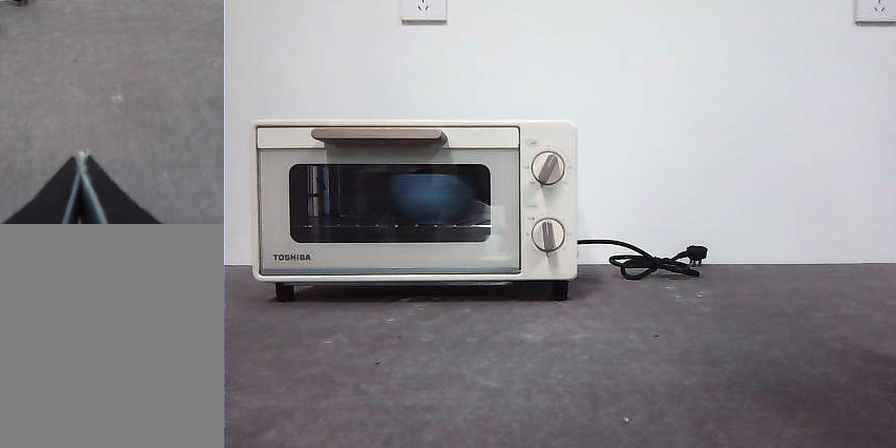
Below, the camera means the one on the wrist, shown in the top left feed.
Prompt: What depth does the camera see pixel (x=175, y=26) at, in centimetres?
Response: Roughly 62.2 cm

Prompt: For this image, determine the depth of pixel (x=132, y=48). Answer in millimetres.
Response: Roughly 537 mm

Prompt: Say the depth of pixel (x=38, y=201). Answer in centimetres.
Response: Roughly 9.4 cm

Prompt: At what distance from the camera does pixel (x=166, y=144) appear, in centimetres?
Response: Roughly 35.7 cm

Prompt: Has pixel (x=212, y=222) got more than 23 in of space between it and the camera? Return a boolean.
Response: False

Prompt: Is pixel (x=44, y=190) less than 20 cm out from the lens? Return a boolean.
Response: True

